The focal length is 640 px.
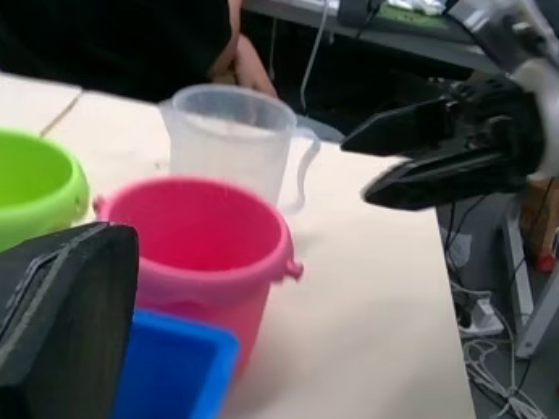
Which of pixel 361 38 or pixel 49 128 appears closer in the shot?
pixel 49 128

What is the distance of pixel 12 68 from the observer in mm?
909

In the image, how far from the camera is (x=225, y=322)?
318mm

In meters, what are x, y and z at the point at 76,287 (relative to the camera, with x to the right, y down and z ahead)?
(-0.023, 0.009, 0.071)

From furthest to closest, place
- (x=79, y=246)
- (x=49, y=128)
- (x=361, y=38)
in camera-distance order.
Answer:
1. (x=361, y=38)
2. (x=49, y=128)
3. (x=79, y=246)

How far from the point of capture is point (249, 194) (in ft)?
1.210

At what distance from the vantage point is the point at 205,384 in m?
0.258

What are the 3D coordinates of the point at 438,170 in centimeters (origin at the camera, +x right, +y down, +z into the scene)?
(8.8, -2.1, 35.2)

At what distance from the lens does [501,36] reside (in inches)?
13.11

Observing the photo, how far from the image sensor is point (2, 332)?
6.2 centimetres

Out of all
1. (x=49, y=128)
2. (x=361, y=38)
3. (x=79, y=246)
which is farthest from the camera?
(x=361, y=38)

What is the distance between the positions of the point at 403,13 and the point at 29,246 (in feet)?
3.443

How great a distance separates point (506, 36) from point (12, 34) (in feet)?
2.590

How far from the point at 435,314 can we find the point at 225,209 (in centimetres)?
16.0

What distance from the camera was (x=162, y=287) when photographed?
303 millimetres

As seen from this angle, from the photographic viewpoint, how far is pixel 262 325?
16.23 inches

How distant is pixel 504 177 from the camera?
1.129ft

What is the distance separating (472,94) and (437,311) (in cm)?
15.1

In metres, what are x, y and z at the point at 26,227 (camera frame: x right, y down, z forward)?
(-0.130, 0.010, 0.331)

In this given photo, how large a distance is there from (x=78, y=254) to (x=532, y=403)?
4.895 feet

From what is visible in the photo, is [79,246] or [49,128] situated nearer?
[79,246]

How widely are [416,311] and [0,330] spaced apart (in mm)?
387

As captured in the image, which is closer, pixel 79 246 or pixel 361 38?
pixel 79 246
